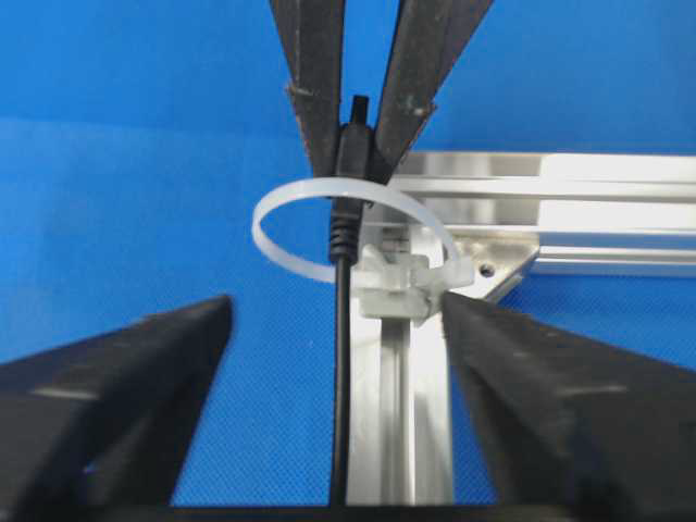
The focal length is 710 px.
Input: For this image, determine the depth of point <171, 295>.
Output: Roughly 0.23 metres from the viewpoint.
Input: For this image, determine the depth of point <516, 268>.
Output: Roughly 0.21 metres from the viewpoint.
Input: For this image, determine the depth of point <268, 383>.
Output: Roughly 0.22 metres from the viewpoint.
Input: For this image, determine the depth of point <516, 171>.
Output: Roughly 0.22 metres from the viewpoint.
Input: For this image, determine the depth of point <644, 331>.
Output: Roughly 0.22 metres from the viewpoint.
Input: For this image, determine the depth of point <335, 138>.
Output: Roughly 0.16 metres from the viewpoint.
